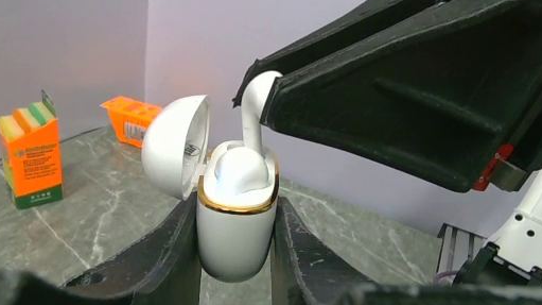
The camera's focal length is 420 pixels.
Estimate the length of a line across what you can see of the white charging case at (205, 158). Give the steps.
Physical size ≈ 5.7 cm
Opposite edges: (171, 103), (266, 256)
Apparent size = √((266 − 171)² + (256 − 103)²) = 180 px
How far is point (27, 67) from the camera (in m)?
0.72
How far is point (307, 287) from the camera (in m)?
0.07
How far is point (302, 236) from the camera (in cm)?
10.4
